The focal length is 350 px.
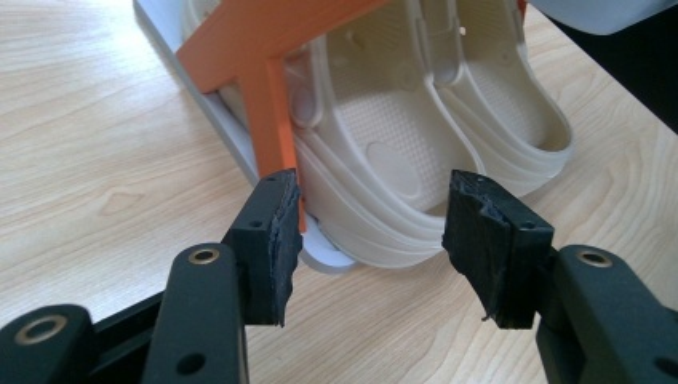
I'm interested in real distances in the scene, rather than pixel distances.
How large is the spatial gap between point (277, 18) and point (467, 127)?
0.467 feet

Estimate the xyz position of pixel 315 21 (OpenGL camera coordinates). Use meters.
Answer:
(-0.008, 0.057, -0.115)

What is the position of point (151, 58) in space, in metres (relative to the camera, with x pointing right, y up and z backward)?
(-0.127, 0.090, -0.232)

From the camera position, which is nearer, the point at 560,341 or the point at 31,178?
the point at 560,341

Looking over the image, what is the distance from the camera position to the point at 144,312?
69 mm

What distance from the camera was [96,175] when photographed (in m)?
0.18

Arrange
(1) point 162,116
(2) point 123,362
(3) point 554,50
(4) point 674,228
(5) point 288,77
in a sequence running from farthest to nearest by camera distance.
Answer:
(3) point 554,50 → (4) point 674,228 → (1) point 162,116 → (5) point 288,77 → (2) point 123,362

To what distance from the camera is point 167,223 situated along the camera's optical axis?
181 millimetres

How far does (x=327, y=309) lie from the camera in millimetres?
186

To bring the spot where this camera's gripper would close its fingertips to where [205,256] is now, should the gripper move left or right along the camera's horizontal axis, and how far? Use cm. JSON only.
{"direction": "left", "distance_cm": 3.8}

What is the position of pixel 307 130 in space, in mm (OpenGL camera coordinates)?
(-15, 31, -172)

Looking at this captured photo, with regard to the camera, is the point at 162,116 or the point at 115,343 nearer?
the point at 115,343

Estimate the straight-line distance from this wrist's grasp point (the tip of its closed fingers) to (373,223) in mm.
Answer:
55

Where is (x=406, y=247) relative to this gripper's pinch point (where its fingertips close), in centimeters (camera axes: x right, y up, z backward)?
(2.3, -2.5, -5.7)

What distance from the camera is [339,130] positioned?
0.537ft

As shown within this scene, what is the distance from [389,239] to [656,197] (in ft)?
1.18

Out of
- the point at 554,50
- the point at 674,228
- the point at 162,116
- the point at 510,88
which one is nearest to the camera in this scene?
the point at 162,116

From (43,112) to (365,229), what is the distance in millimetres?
187

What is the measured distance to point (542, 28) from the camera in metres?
0.48

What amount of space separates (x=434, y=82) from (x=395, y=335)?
6.11 inches

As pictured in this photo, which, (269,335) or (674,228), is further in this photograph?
(674,228)

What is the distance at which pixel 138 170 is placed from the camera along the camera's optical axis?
7.51 inches

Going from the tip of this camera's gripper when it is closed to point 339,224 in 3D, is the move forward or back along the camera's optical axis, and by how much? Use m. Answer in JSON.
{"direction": "forward", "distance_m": 0.066}

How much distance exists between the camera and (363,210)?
6.46 inches

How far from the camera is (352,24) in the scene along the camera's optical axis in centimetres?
23.9

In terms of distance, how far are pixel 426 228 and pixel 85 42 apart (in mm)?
241

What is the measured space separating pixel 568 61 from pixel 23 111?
1.841ft
